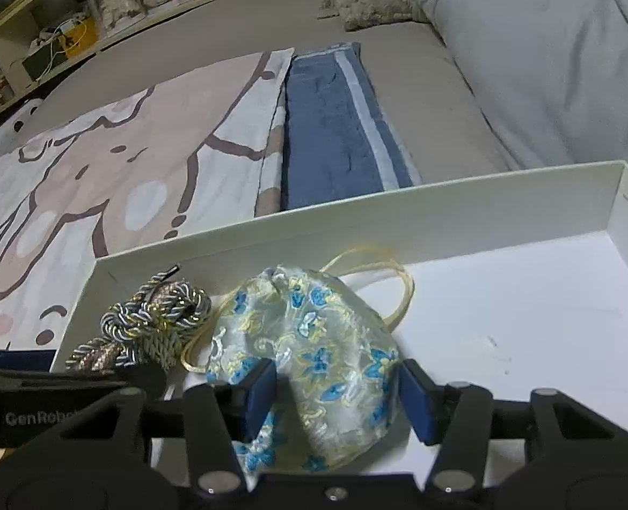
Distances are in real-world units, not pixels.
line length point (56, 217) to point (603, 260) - 48.6 centimetres.
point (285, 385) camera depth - 13.8 centimetres.
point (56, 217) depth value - 37.1 centimetres.
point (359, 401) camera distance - 12.9 centimetres.
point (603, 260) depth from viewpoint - 18.0 centimetres.
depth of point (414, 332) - 18.6 centimetres.
